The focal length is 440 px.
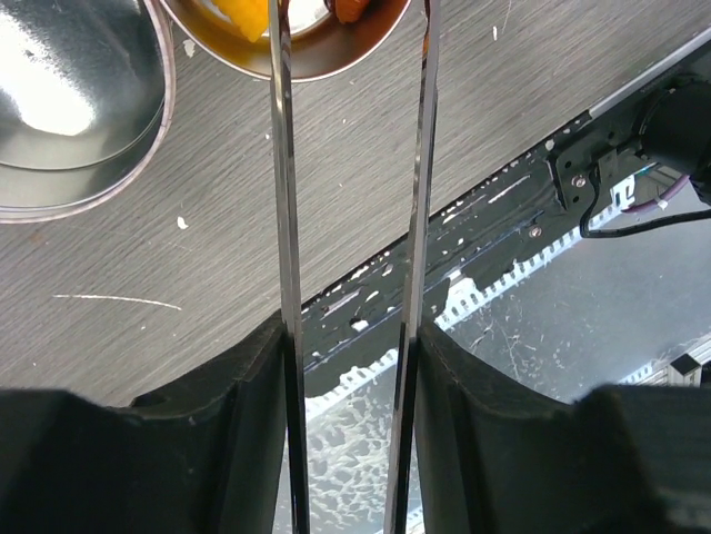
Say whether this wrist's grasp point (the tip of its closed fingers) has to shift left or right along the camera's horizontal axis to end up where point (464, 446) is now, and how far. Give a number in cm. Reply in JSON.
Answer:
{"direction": "right", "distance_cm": 2.0}

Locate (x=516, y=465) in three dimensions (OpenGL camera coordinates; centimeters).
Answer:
(2.0, -2.4, -5.4)

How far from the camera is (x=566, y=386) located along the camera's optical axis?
1.931 ft

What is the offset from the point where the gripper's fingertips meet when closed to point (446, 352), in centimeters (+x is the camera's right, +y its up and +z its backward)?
(2.4, -0.3, 4.6)

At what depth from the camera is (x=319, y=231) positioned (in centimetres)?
32.2

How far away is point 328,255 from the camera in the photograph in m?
0.337

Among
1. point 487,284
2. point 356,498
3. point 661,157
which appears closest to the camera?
point 661,157

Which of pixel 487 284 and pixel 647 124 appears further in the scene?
pixel 487 284

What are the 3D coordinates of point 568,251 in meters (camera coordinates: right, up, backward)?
(0.207, 0.017, -0.424)

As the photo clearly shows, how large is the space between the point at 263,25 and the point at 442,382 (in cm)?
19.0

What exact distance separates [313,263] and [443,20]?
0.185m

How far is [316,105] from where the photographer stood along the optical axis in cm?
26.6

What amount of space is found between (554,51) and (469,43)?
0.069 m

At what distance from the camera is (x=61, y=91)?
0.723 ft

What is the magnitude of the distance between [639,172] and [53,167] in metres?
0.451

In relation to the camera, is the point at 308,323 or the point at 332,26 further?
the point at 308,323

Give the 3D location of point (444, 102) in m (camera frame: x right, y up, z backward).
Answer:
(0.060, 0.112, -0.293)

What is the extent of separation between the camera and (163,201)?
27.1 centimetres

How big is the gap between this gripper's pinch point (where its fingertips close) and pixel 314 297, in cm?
21.0

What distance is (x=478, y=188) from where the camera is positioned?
0.346 meters

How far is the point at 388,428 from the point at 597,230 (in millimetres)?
306

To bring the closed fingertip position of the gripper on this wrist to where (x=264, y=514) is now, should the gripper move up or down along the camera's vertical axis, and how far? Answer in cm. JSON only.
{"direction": "down", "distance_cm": 4.0}

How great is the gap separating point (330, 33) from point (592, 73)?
0.212 meters

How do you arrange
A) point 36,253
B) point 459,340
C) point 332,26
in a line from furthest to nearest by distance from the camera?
1. point 459,340
2. point 36,253
3. point 332,26

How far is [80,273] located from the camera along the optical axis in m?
0.281

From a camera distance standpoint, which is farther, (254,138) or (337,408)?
(337,408)

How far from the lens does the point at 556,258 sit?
42.4 cm
